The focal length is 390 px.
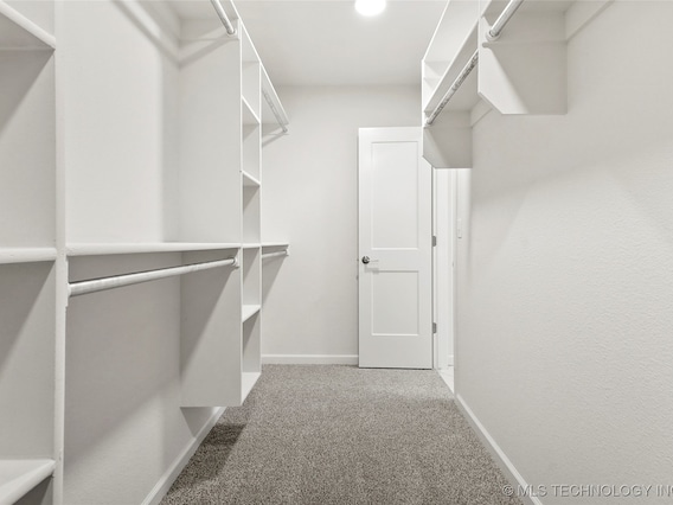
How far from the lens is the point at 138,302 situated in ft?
4.65

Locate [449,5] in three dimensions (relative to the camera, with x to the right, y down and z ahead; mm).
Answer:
(470, -1026, 1614)

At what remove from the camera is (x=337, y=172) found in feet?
11.4

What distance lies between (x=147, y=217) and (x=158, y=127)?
0.38 metres

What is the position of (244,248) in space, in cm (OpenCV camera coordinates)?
(-47, -2, 201)

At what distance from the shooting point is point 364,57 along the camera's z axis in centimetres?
297

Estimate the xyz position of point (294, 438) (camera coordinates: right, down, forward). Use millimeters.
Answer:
(-225, 994, 2092)

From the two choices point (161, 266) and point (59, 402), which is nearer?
point (59, 402)

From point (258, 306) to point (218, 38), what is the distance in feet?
4.33

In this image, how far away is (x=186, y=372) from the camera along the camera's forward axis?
1765mm

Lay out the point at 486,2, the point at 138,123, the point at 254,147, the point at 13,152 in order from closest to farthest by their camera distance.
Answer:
the point at 13,152 < the point at 486,2 < the point at 138,123 < the point at 254,147

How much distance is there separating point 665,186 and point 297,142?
9.73 feet

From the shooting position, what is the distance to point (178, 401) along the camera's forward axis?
176 cm

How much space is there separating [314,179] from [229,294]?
1953 mm

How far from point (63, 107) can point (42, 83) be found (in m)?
0.04

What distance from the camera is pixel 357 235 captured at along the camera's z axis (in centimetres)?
349

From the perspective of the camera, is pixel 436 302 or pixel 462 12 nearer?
pixel 462 12

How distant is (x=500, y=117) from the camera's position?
68.1 inches

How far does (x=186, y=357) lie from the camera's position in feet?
5.78

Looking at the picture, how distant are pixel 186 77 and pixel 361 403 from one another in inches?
83.7

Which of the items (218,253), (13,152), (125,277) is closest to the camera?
(13,152)

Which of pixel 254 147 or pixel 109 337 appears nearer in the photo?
pixel 109 337

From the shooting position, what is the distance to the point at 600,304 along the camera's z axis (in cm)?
108
